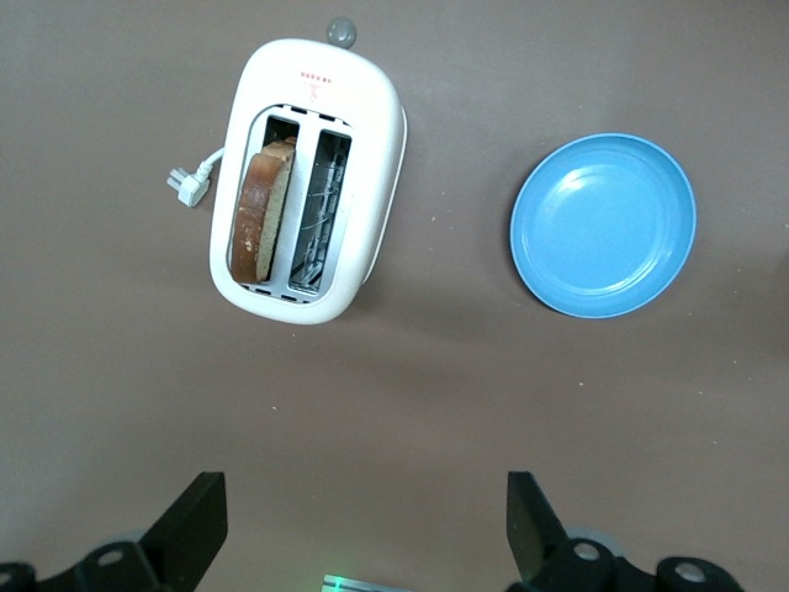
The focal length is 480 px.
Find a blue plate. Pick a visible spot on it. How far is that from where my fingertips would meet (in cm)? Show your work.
Where the fingertips would meet: at (368, 481), depth ≈ 16.4 cm
Blue plate: at (604, 215), depth ≈ 52.0 cm
Forward = object depth − fingertip depth = 52.0 − 16.4 = 35.6 cm
Right of the fingertips ≈ 23.6 cm
Down from the fingertips ≈ -15.6 cm
Total distance = √(forward² + right² + down²) = √(35.6² + 23.6² + (-15.6)²) = 45.5 cm
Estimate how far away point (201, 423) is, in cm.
60.4
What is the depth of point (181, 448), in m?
0.614
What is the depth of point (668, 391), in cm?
57.8
